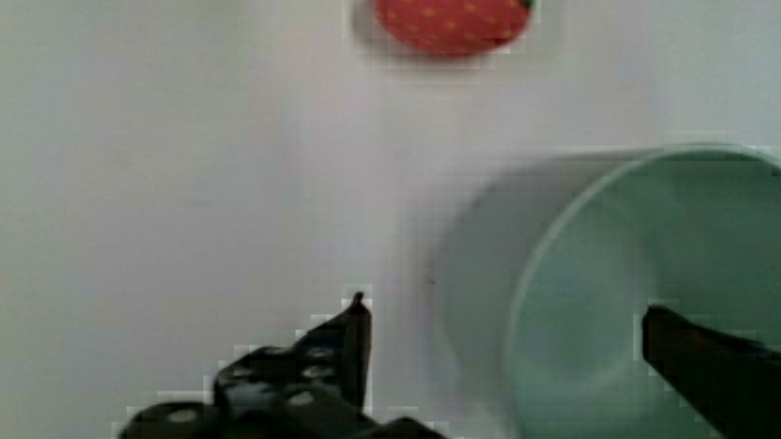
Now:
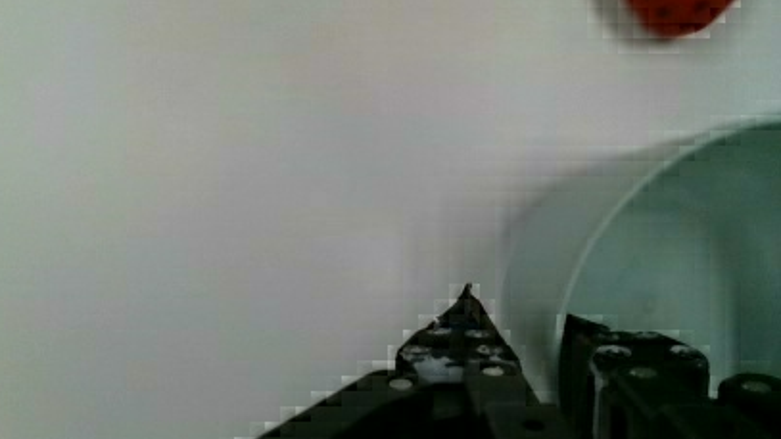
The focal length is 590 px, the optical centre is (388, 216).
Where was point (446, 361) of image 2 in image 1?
on the gripper
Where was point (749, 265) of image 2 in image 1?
out of view
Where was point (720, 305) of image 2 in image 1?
out of view
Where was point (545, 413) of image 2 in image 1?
on the gripper
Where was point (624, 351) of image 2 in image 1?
on the gripper
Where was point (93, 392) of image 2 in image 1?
out of view
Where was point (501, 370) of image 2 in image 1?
on the gripper
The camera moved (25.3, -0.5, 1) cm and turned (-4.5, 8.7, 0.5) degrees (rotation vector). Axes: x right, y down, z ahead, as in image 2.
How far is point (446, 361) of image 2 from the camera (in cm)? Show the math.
In image 1: it moves with the camera, so can't triangulate
Estimated depth ~ 11.8 cm
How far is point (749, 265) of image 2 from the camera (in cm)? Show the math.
In image 1: out of view, so can't triangulate
Estimated depth ~ 19.5 cm
